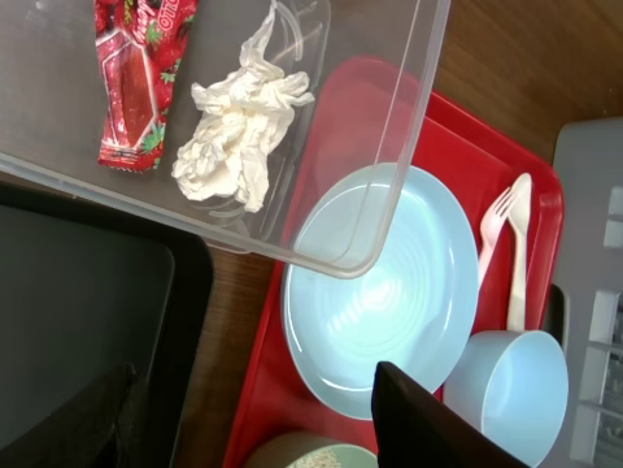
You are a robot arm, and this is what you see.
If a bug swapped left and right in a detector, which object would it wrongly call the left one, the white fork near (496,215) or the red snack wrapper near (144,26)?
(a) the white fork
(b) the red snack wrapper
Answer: a
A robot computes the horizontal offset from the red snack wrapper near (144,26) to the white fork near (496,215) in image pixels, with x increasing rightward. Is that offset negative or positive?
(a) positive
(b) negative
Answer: a
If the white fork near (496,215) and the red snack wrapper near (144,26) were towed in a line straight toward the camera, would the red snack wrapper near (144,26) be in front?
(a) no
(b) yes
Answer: b
